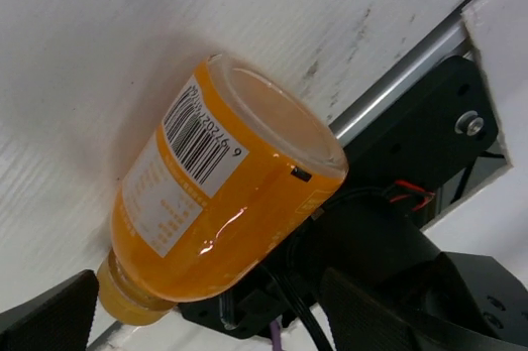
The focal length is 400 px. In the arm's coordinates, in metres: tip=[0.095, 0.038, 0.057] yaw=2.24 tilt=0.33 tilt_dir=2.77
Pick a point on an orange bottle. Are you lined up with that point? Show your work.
Orange bottle: pixel (206, 186)
Where the gripper would land: (178, 188)
Gap right in the image ~ -0.001 m
Gap up in the image ~ 0.039 m
Image right, in the arm's axes = (cos(yaw), sin(yaw)) = (cos(2.24), sin(2.24)) = (-0.620, 0.784)
Image up, in the arm's axes = (-sin(yaw), cos(yaw)) = (-0.784, -0.620)
Move = gap right * image right + gap up * image up = -0.001 * (-0.620, 0.784) + 0.039 * (-0.784, -0.620) = (-0.030, -0.025) m
Target = tip + move = (0.095, 0.038) + (-0.030, -0.025) = (0.065, 0.013) m
Length of the move = sqrt((-0.030)**2 + (-0.025)**2) = 0.039 m
Lined up (within 0.02 m)? 0.039 >= 0.02, so no
